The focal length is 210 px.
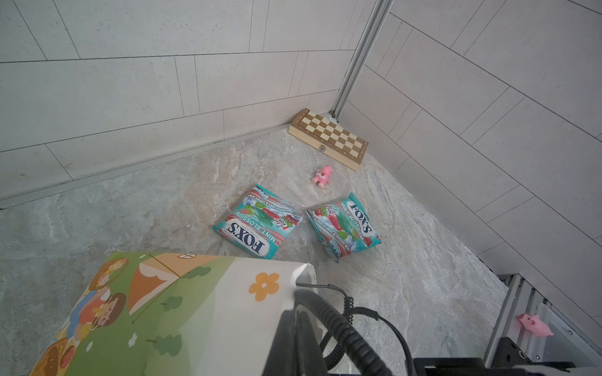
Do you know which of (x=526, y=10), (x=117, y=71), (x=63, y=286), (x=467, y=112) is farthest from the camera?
(x=467, y=112)

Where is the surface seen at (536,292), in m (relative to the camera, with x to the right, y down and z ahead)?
(0.664, 0.231, 0.562)

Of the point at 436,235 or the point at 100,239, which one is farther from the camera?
the point at 436,235

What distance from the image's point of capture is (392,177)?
26.72 inches

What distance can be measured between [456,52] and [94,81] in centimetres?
77.1

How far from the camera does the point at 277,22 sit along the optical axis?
18.21 inches

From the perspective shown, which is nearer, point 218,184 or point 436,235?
point 218,184

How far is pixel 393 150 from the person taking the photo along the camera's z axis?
28.47 inches

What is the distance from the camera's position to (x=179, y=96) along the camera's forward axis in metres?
0.445

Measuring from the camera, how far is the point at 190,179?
1.571ft

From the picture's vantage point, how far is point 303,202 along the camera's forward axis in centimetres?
52.9

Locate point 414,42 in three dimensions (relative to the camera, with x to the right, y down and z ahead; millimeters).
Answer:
(340, -406, 575)

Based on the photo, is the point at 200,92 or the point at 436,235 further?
the point at 436,235

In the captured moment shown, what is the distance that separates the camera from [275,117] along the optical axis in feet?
2.203

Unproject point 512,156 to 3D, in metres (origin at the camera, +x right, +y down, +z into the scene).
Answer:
(0.540, -0.099, 0.510)

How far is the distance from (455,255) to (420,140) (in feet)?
1.071

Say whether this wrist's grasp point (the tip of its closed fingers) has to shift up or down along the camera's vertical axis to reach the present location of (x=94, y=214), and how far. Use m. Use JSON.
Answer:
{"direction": "up", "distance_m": 0.027}

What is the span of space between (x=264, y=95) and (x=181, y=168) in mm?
287

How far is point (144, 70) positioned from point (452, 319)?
776 millimetres

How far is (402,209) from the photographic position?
23.96 inches

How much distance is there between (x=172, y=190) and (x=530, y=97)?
0.803m

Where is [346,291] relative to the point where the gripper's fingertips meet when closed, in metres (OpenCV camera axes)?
(0.116, 0.125, 0.336)

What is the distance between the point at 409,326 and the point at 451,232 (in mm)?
401

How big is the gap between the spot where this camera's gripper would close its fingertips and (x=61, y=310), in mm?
406

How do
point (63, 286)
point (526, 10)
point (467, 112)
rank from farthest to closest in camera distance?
point (467, 112) → point (526, 10) → point (63, 286)

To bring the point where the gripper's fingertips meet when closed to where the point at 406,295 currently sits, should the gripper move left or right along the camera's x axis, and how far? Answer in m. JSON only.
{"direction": "right", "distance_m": 0.256}

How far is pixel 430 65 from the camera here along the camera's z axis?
56.7 cm
